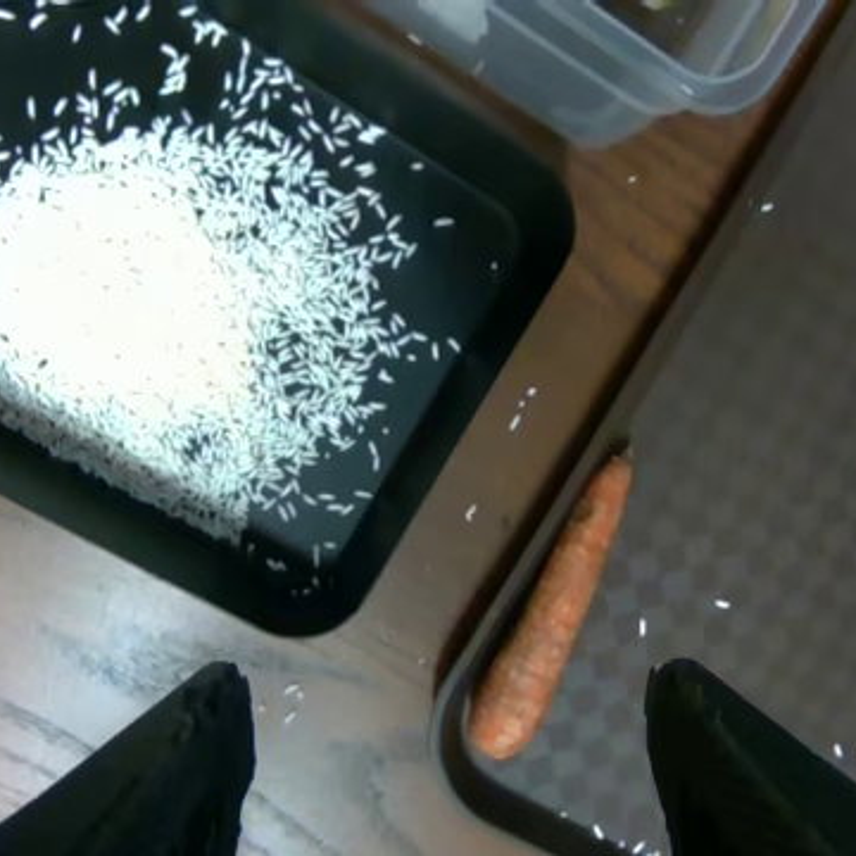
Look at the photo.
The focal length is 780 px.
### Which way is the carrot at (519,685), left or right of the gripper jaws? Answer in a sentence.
In this image, the carrot sits on the gripper's right.

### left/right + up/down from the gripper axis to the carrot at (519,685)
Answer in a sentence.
Move the gripper 2.9 centimeters to the right and 14.5 centimeters down.

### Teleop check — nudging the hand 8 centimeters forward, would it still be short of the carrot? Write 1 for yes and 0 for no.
1

